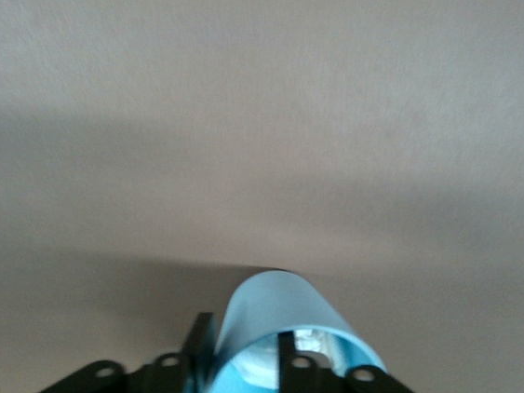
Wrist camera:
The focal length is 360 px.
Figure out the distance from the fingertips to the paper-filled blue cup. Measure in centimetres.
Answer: 2.5 cm
